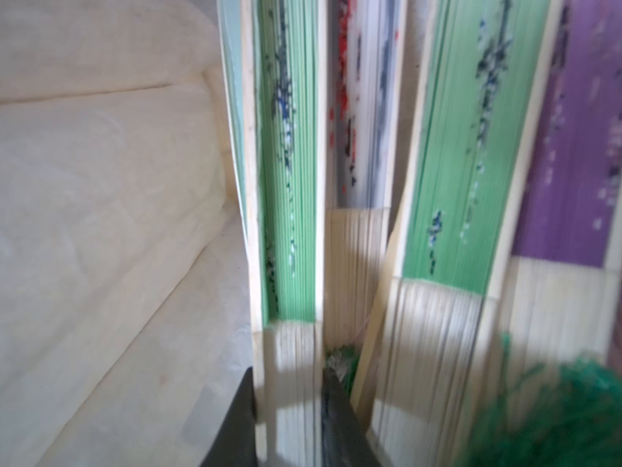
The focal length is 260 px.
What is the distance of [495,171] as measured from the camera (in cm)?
7.1

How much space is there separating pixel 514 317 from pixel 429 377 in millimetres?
30

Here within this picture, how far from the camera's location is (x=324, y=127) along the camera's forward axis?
0.244ft

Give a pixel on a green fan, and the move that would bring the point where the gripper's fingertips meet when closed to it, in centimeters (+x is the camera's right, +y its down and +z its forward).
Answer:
[287,162], offset (-0.4, -7.0, -1.9)

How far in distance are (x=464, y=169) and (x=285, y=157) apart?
5.0 centimetres

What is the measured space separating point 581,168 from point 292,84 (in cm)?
7.5

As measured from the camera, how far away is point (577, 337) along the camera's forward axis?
76 millimetres

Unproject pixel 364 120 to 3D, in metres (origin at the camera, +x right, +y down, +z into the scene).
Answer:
(0.016, -0.033, 0.083)

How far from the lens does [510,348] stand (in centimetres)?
8.0

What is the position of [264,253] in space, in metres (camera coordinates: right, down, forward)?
(-0.014, 0.006, 0.078)

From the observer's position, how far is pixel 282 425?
82mm

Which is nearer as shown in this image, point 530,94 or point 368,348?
point 530,94

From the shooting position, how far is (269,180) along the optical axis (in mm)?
76

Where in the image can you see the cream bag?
(61, 202)

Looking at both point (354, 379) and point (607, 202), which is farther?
point (354, 379)

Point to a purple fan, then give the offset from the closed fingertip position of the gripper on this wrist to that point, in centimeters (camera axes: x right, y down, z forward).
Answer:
(579, 141), offset (6.8, -7.1, -2.9)

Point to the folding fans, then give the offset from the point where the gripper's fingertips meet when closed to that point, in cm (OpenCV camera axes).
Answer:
[445,162], offset (4.0, -6.9, -2.2)

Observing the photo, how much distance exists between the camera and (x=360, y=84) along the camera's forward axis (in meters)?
0.081

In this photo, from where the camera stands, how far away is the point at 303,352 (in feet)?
0.275

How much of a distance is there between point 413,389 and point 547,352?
3.9 centimetres
